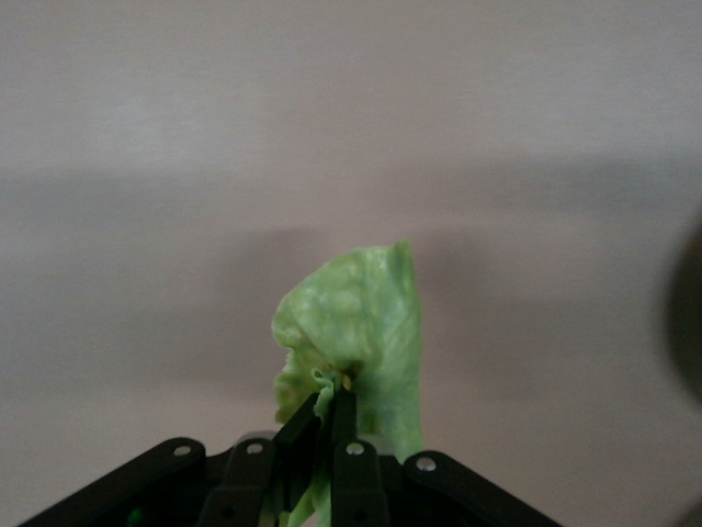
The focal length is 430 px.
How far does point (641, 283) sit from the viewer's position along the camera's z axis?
0.837ft

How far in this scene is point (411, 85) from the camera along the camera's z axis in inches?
9.13

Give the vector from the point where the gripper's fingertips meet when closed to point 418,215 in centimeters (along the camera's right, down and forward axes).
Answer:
(4.8, -9.3, 8.5)

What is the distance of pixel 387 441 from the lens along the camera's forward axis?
0.131m

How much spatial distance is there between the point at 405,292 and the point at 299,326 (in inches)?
1.60

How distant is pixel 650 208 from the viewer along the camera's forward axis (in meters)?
0.244

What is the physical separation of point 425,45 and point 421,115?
0.118 ft

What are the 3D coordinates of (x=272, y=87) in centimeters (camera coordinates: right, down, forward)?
(-4.5, -10.0, 23.4)

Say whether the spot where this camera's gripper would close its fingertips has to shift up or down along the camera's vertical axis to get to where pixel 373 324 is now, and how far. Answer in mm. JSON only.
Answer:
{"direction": "up", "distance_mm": 42}

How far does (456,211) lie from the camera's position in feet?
0.814

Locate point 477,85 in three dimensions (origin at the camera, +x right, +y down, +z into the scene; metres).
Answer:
(0.067, -0.100, 0.231)

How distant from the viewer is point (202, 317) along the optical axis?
27.0cm

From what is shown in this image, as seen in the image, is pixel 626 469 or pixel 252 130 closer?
pixel 252 130

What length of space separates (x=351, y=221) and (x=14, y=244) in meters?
0.210

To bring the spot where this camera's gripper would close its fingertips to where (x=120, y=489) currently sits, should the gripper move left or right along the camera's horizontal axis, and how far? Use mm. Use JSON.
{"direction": "left", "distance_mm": 44}

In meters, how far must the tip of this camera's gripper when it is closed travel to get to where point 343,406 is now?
0.023

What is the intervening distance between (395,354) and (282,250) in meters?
0.127

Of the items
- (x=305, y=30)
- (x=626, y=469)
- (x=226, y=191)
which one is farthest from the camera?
(x=626, y=469)

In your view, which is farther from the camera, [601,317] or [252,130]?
[601,317]

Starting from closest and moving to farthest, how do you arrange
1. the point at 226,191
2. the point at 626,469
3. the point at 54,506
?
the point at 54,506, the point at 226,191, the point at 626,469

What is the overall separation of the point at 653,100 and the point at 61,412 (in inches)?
16.35

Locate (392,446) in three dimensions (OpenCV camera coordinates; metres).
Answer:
(0.012, 0.057, 0.137)

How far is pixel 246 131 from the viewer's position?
0.241 metres

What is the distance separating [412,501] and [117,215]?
235 millimetres

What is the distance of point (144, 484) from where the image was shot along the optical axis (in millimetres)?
98

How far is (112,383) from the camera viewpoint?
28.3cm
